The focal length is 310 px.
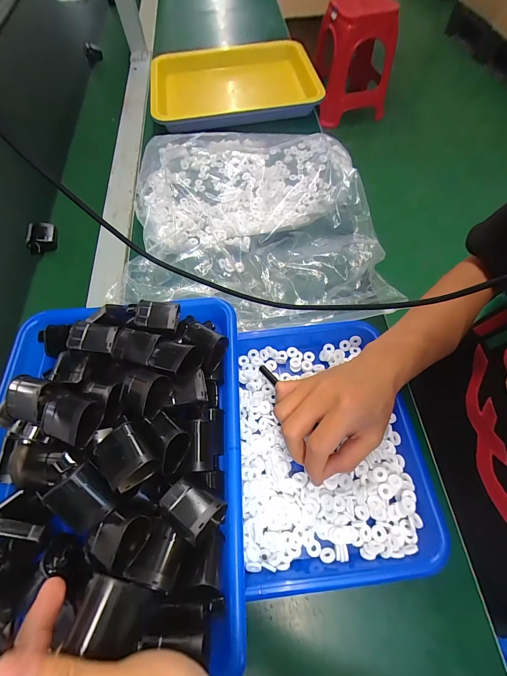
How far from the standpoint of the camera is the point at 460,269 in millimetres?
370

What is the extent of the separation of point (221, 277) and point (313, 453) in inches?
10.39

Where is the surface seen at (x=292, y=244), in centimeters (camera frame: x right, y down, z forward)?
(5.6, -13.6, 45.2)

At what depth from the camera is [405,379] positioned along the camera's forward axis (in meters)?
0.305

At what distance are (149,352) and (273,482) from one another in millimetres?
174

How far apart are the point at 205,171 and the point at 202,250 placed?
8.19 inches

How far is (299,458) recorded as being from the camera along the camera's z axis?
27.9 cm

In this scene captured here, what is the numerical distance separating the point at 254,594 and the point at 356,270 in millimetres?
383

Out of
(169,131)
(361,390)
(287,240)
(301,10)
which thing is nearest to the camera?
(361,390)

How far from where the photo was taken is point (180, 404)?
290 millimetres

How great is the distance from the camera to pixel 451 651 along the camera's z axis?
257 mm

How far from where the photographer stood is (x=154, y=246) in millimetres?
401

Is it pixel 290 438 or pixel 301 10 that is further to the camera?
pixel 301 10

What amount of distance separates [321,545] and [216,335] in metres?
0.218

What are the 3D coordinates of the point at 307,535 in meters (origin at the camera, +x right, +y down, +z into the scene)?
(0.050, 0.183, 0.290)

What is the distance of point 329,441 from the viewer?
0.247 meters

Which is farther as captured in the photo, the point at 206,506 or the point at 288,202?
the point at 288,202

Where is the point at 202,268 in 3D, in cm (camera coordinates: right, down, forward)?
(-7.0, -9.5, 42.6)

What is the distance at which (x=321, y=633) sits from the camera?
285 millimetres

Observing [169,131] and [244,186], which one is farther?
[169,131]

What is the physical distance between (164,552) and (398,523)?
21.1 centimetres

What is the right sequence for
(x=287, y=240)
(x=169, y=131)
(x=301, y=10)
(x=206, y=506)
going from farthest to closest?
(x=301, y=10) > (x=169, y=131) > (x=287, y=240) > (x=206, y=506)

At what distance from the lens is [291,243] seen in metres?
0.453
